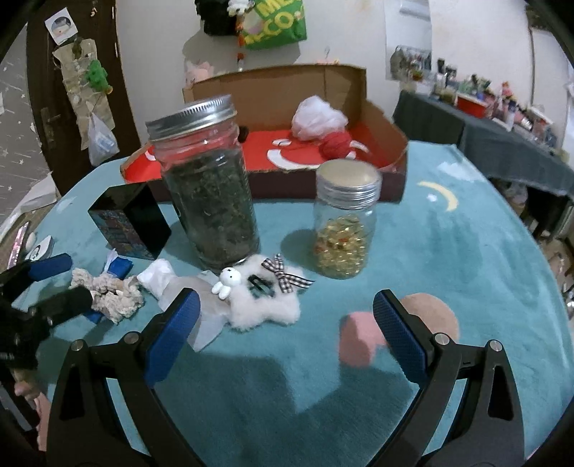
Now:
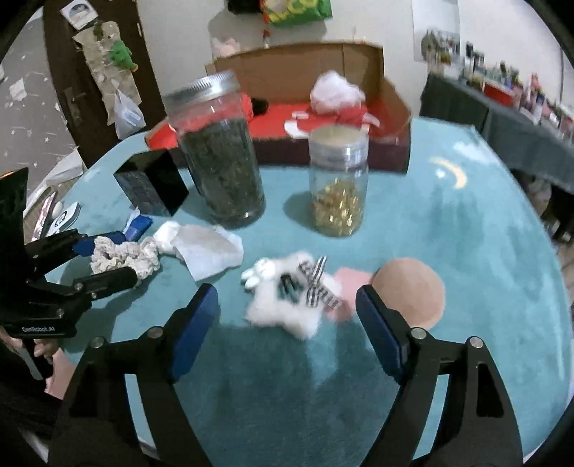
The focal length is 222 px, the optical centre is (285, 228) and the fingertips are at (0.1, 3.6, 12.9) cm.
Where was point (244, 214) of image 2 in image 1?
[240, 260]
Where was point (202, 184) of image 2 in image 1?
[191, 227]
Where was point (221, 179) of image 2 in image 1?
[215, 223]
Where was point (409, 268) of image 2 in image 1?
[421, 302]
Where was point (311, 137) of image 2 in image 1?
[318, 174]
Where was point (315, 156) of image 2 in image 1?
[323, 194]
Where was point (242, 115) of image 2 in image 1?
[239, 149]
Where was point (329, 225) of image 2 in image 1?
[335, 267]
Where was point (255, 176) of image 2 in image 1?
[252, 217]
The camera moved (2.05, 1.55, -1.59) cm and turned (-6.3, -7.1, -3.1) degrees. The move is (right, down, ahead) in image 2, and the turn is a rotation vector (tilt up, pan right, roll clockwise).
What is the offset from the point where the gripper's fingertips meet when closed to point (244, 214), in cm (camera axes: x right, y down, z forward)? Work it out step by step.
Match in image 1: (240, 260)
Lens distortion: small
Without the rotation = (240, 260) rotated by (6.3, 7.1, 3.1) degrees = (267, 233)
Parallax in x = 267 - 244 = 23 px
Pixels from centre = 267 - 285 = -18 px
Depth = (focal length * move right - pixels from centre * move ahead) / parallax = (222 * 2.05 - (-18) * (-1.59)) / 23 = (455.1 - 28.62) / 23 = 426.48 / 23 = 18.5 cm
Right of the camera = (x - centre x) * depth / focal length = (244 - 285) * 18.5 / 222 = -3.4 cm
Down from the camera = (y - centre y) * depth / focal length = (214 - 228) * 18.5 / 222 = -1.2 cm
From the fingertips = (right, down, depth) - fingertips = (-3.4, -1.2, 18.5) - (0.1, 3.6, 12.9) = (-3.5, -4.8, 5.6) cm
Would the fingertips close on that exact spot? no
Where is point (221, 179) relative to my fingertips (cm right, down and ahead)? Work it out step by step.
Match in image 1: (215, 223)
Lens distortion: small
Without the rotation = (215, 223) rotated by (6.3, 7.1, 3.1) degrees = (245, 196)
Parallax in x = 245 - 221 = 24 px
Pixels from centre = 245 - 285 = -40 px
Depth = (focal length * move right - pixels from centre * move ahead) / parallax = (222 * 2.05 - (-40) * (-1.59)) / 24 = (455.1 - 63.6) / 24 = 391.5 / 24 = 16.3 cm
Right of the camera: about -4.9 cm
Down from the camera: about -3.8 cm
From the fingertips = (right, down, depth) - fingertips = (-4.9, -3.8, 16.3) - (0.1, 3.6, 12.9) = (-5.0, -7.4, 3.4) cm
Would the fingertips close on that exact spot? no
